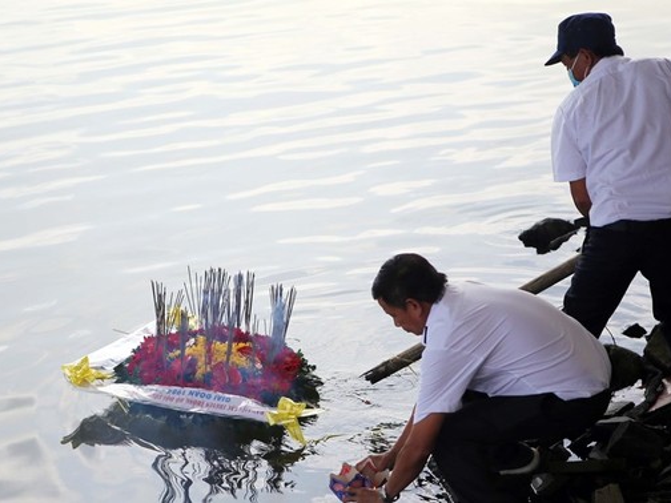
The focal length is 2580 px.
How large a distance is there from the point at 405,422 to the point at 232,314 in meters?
1.27

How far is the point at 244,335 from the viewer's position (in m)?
14.5

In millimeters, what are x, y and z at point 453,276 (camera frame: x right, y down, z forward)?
(867, 181, 19011)

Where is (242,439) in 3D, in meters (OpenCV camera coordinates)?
(-0.49, 1.00, 13.68)

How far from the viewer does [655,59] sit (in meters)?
11.6

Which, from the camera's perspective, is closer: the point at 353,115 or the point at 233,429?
the point at 233,429

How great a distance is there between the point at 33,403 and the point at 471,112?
15350 millimetres

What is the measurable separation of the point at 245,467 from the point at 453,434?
304 centimetres

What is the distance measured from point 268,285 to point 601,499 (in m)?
8.47

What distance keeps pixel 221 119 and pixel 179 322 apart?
16385 mm

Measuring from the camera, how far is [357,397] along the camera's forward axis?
48.3ft

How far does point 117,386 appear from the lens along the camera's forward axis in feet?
46.4

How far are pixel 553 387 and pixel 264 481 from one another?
298 centimetres

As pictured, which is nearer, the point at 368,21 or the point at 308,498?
the point at 308,498

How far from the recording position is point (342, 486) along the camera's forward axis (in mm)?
10624

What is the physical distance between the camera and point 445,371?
9.93 meters

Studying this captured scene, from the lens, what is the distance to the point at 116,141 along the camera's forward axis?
28949mm

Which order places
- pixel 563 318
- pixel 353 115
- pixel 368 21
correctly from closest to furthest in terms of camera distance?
1. pixel 563 318
2. pixel 353 115
3. pixel 368 21

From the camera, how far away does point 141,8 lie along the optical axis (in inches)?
1971

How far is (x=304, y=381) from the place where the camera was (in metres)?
14.6

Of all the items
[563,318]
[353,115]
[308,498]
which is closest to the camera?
[563,318]

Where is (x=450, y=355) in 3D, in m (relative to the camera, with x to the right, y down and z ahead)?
(0.44, 0.40, 9.90)
